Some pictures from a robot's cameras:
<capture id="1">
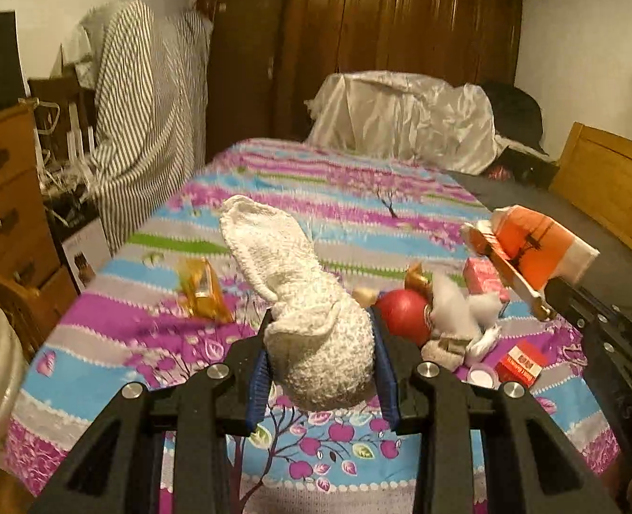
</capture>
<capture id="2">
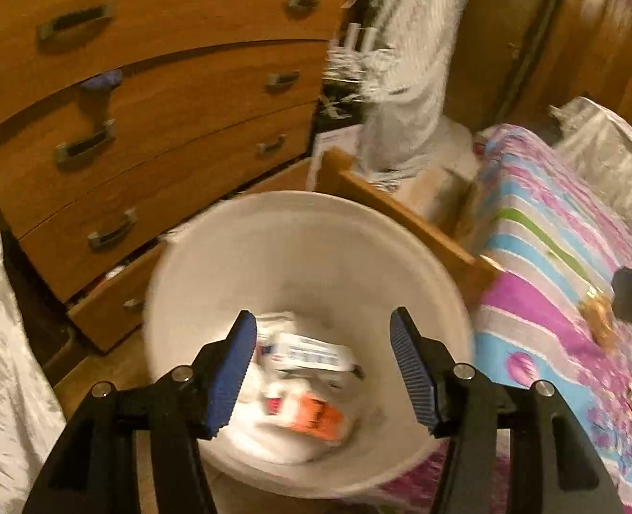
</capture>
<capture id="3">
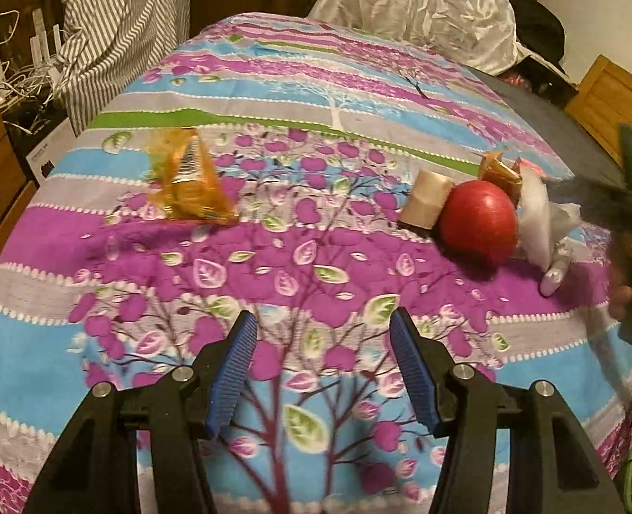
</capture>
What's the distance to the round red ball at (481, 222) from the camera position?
8 inches
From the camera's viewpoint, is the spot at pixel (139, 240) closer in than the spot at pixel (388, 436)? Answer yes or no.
no
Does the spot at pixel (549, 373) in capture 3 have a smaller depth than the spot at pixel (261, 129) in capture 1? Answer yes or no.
yes
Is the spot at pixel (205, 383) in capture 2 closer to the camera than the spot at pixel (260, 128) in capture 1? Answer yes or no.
yes
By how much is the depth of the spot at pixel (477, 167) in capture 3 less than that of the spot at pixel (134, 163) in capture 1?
27 inches
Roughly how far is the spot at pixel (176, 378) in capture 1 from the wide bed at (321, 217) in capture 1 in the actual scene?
18 inches
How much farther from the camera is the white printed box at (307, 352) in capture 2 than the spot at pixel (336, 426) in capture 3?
7 inches
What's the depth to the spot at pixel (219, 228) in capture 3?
8 inches
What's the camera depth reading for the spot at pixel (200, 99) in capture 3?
13 inches
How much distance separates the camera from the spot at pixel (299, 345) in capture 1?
4 inches
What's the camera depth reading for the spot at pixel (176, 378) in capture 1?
10 inches
